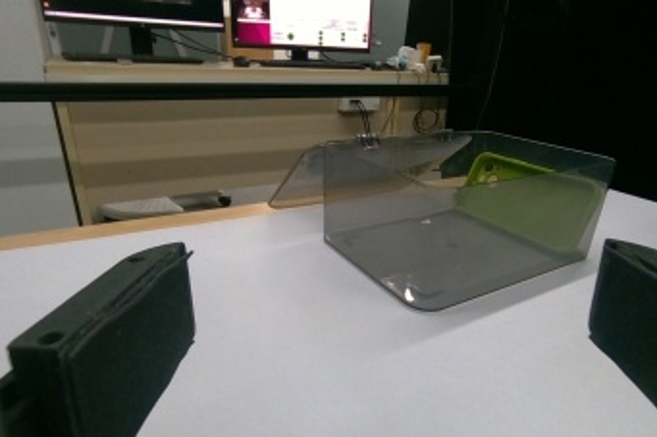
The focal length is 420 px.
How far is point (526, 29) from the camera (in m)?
1.249
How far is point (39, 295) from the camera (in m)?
0.310
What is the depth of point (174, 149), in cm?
136.6
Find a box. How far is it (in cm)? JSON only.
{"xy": [461, 208], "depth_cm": 28.4}
